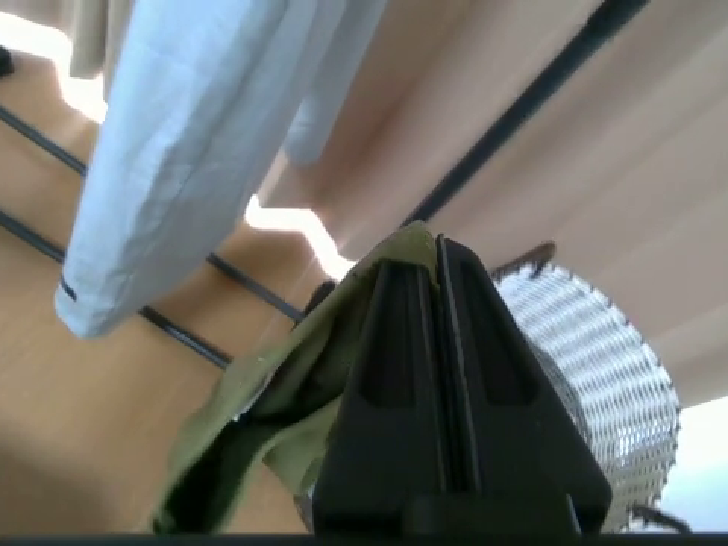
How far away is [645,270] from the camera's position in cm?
85.9

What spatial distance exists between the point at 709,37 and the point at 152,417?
0.943 m

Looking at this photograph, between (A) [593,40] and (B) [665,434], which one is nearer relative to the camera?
(A) [593,40]

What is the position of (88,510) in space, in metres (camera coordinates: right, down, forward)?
(-0.370, 0.321, 0.681)

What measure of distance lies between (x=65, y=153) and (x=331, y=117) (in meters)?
0.472

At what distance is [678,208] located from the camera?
769 mm

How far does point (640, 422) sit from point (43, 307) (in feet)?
2.951

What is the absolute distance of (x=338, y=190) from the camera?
39.83 inches

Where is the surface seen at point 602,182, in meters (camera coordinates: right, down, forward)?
(0.395, -0.148, 0.789)

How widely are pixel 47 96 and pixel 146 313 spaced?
43.4 centimetres

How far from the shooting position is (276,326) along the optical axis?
3.013 feet

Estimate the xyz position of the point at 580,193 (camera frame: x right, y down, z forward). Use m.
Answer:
(0.369, -0.135, 0.817)

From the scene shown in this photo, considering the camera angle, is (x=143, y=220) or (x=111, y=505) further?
(x=111, y=505)

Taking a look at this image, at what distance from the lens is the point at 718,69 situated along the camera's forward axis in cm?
62.6

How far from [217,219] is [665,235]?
0.723 m

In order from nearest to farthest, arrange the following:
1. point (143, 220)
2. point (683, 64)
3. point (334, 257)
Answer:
point (143, 220) < point (683, 64) < point (334, 257)

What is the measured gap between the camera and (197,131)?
14.68 inches

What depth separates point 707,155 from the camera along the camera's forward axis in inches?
27.61

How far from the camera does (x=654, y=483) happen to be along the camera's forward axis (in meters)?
0.586

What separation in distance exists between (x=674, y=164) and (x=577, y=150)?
0.474 ft

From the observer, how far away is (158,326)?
0.822 meters

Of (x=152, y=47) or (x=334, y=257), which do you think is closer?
(x=152, y=47)

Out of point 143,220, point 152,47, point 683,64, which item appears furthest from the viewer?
point 683,64
